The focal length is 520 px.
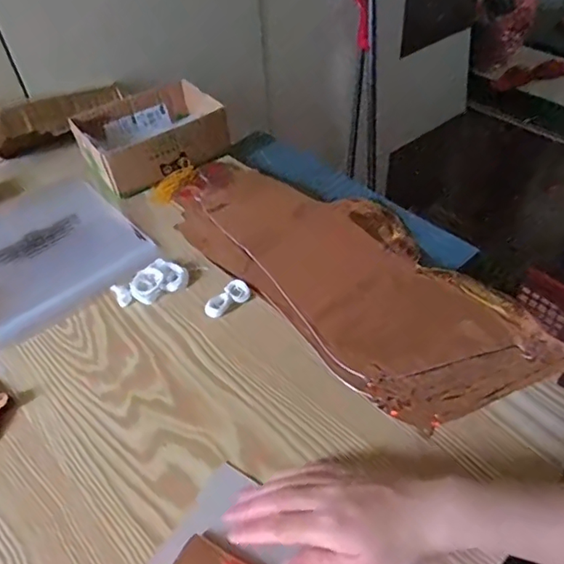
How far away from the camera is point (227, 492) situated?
16.67 inches

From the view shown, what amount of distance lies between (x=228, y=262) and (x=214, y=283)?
0.035 m

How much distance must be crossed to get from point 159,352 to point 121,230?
8.12 inches

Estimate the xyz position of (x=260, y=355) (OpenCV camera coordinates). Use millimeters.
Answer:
(-21, 73, 518)

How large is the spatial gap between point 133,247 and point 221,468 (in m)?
0.306

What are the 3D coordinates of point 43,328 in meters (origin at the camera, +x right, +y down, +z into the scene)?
(-0.254, 0.049, 0.559)

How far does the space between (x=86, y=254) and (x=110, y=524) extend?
332 mm

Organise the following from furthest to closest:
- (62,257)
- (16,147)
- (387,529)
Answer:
(16,147) > (62,257) > (387,529)

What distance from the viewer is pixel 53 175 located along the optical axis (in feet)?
2.477

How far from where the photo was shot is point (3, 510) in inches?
16.96

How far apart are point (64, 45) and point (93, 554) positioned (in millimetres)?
666

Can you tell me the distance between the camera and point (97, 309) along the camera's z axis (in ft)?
1.865

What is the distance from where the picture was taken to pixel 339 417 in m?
0.468

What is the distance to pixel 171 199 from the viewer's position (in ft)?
2.317

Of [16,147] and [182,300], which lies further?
[16,147]

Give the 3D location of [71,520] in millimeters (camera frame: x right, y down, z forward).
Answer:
(-167, 189, 422)

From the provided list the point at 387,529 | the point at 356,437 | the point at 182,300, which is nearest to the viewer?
the point at 387,529

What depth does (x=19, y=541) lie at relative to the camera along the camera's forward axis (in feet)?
1.358

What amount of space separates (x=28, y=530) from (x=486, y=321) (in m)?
0.447

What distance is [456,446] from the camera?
443 mm

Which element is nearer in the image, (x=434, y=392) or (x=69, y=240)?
(x=434, y=392)

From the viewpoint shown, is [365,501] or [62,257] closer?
[365,501]

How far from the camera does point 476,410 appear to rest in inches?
18.25
